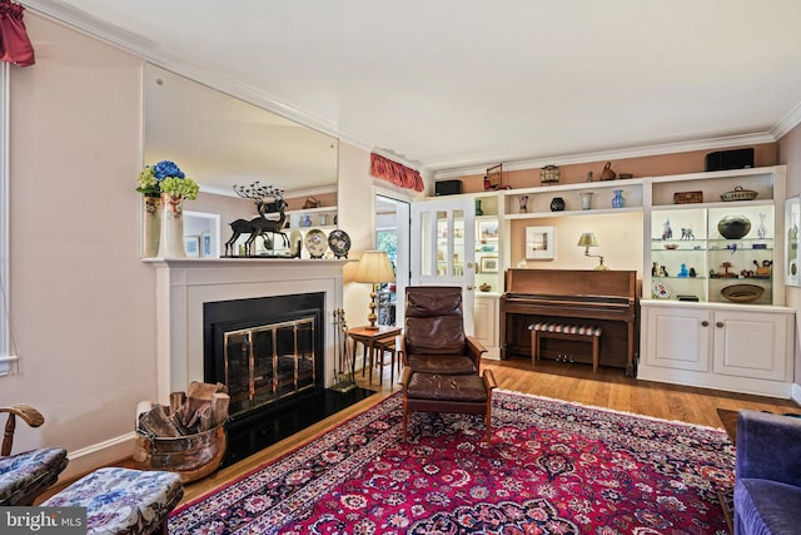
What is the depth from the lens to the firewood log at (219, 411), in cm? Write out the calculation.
Opposite edges: (220, 392), (220, 425)
Actual size across the view ≈ 19.8 cm
Size in pixels = 425 - 392 = 33 px
Focal length ≈ 400 px
Distance = focal length × actual size / size in pixels = 400 × 19.8 / 33 = 240.0 cm
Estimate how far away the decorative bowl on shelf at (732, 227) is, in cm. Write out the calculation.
Opposite edges: (717, 227), (751, 227)
Actual size across the view ≈ 36.1 cm
Size in pixels = 751 - 717 = 34 px
Distance = focal length × actual size / size in pixels = 400 × 36.1 / 34 = 424.7 cm
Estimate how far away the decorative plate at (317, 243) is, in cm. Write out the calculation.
Opposite edges: (315, 228), (315, 258)
Actual size across the view ≈ 28.9 cm
Size in pixels = 258 - 228 = 30 px
Distance = focal length × actual size / size in pixels = 400 × 28.9 / 30 = 385.3 cm
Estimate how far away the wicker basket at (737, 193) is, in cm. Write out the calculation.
Opposite edges: (720, 195), (758, 193)
Actual size across the view ≈ 40.0 cm
Size in pixels = √((758 - 720)² + (195 - 193)²) = 38 px
Distance = focal length × actual size / size in pixels = 400 × 40.0 / 38 = 421.1 cm
